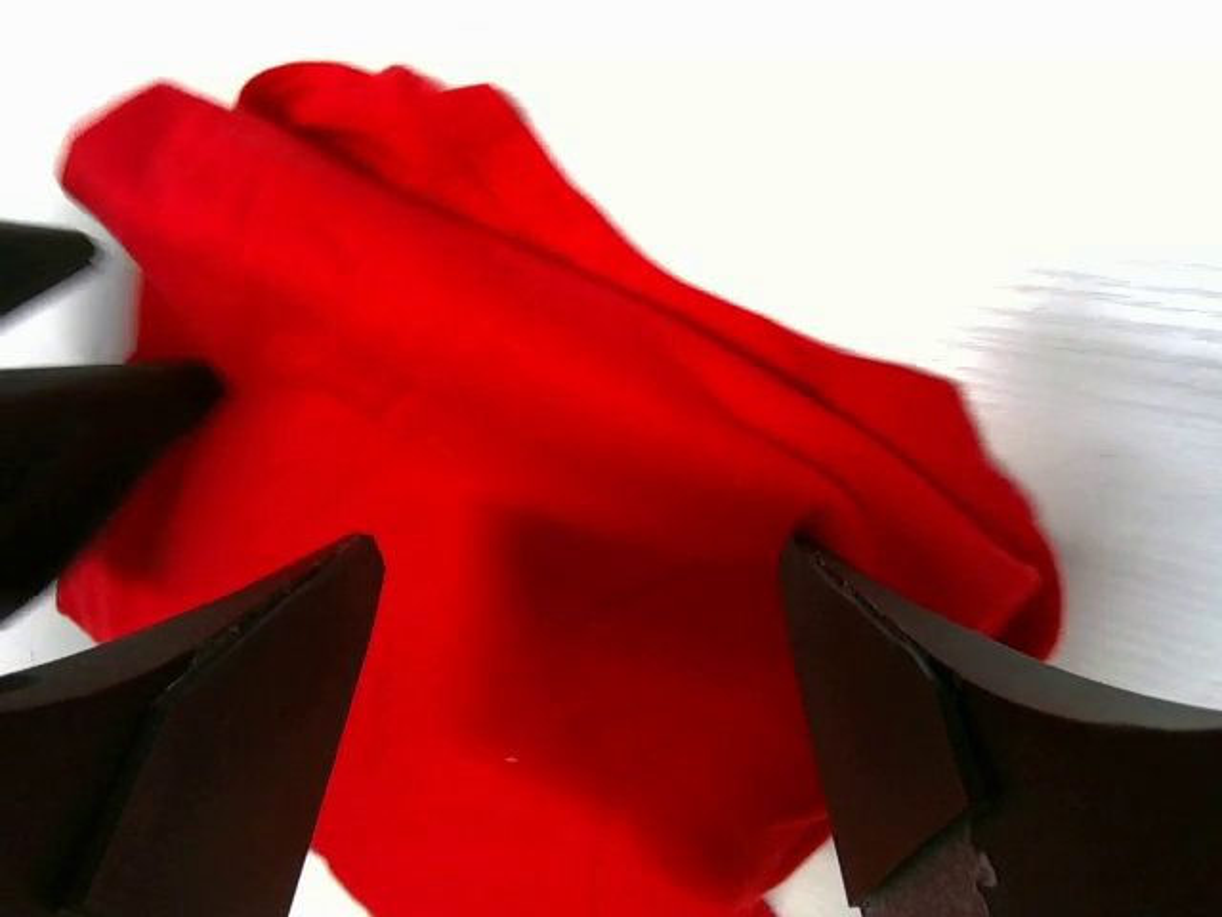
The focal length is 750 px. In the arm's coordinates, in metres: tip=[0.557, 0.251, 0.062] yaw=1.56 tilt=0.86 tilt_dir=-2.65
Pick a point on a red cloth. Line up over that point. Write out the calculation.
Red cloth: at (579, 447)
Where the gripper would land: (633, 529)
Gap right in the image ~ -0.010 m
Gap up in the image ~ 0.019 m
Image right, in the arm's axes = (cos(yaw), sin(yaw)) = (cos(1.56), sin(1.56)) = (0.011, 1.000)
Image up, in the arm's axes = (-sin(yaw), cos(yaw)) = (-1.000, 0.011)
Move = gap right * image right + gap up * image up = -0.010 * (0.011, 1.000) + 0.019 * (-1.000, 0.011) = (-0.019, -0.010) m
Goal = tip + move = (0.557, 0.251) + (-0.019, -0.010) = (0.538, 0.241) m
Length of the move = sqrt((-0.019)**2 + (-0.010)**2) = 0.021 m
Lined up before moving (within 0.02 m)? 0.021 >= 0.02, so no
